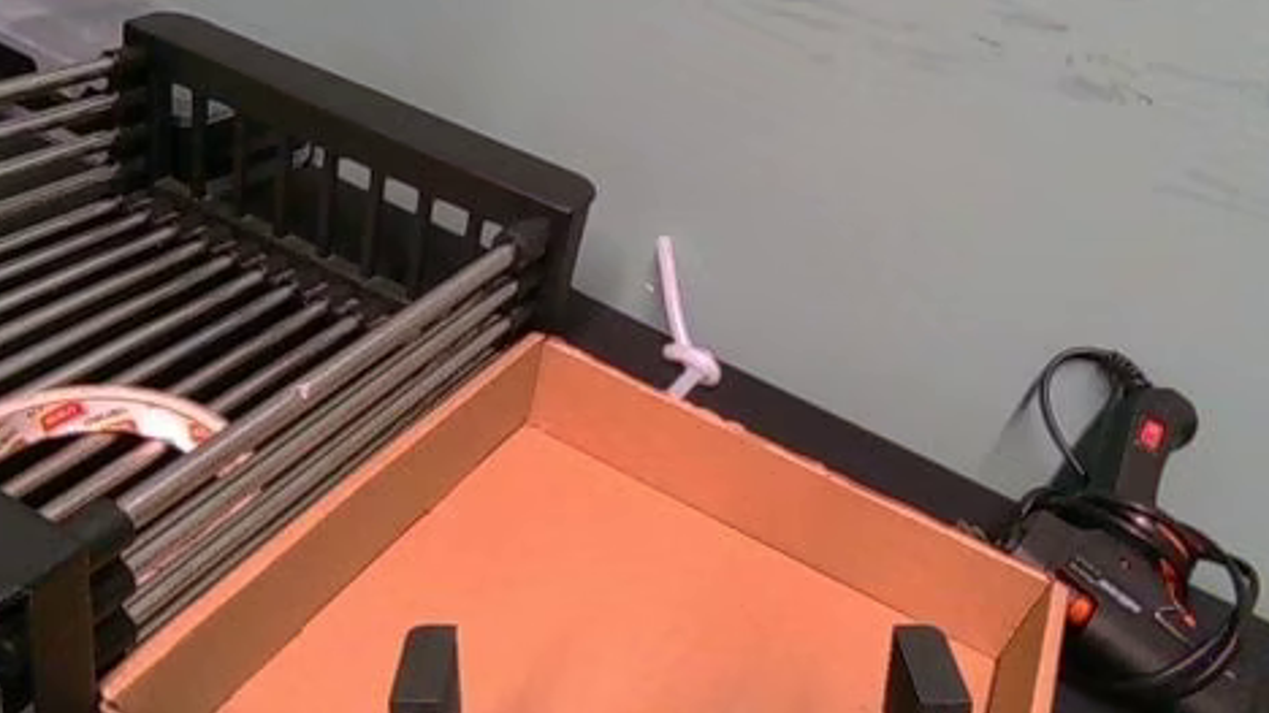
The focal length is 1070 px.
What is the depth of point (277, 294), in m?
0.44
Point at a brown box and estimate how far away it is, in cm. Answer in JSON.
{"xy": [671, 595], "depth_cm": 35.9}
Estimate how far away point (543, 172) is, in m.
0.40
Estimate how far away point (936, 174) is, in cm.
42.6
